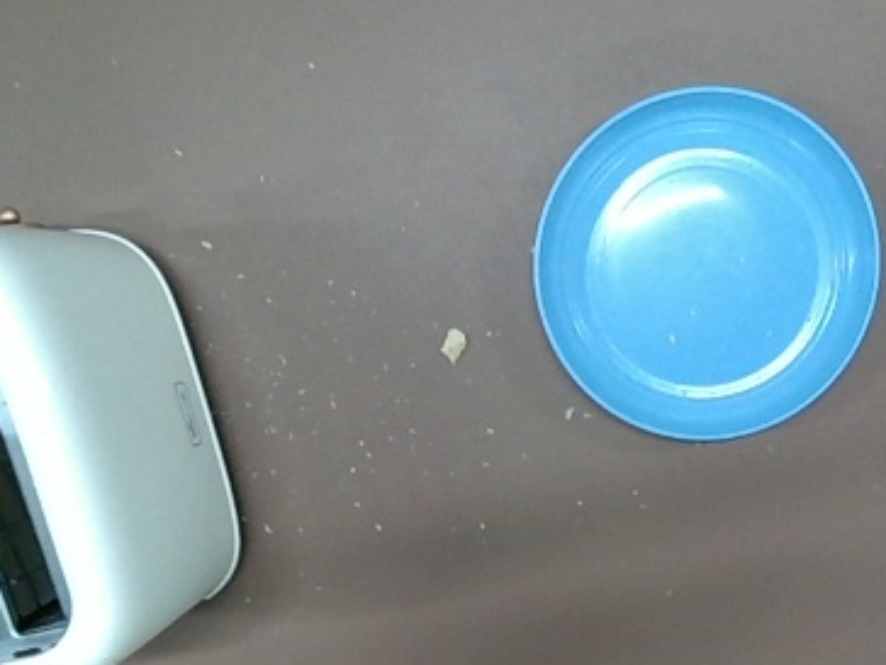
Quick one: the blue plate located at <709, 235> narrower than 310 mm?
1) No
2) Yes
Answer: 2
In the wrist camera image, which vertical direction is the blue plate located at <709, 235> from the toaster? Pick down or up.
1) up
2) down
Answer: 1
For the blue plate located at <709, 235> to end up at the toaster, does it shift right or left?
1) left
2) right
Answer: 1
